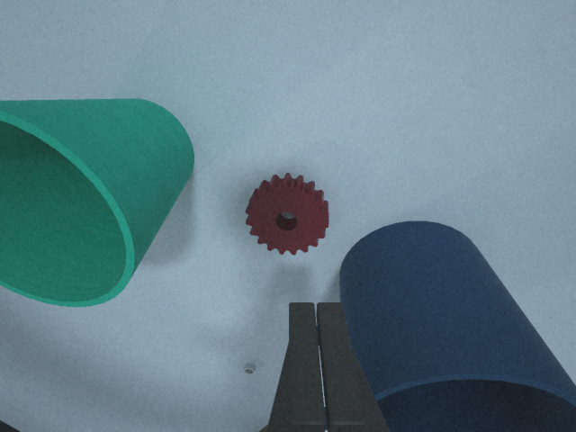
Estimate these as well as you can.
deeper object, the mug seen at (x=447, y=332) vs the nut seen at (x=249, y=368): The nut.
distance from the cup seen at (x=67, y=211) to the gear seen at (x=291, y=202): 11 cm.
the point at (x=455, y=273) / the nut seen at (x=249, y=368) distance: 20 cm.
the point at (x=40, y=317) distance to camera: 27 cm.
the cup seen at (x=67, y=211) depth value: 15 cm.
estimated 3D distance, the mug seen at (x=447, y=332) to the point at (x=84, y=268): 15 cm.
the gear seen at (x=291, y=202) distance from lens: 16 cm.
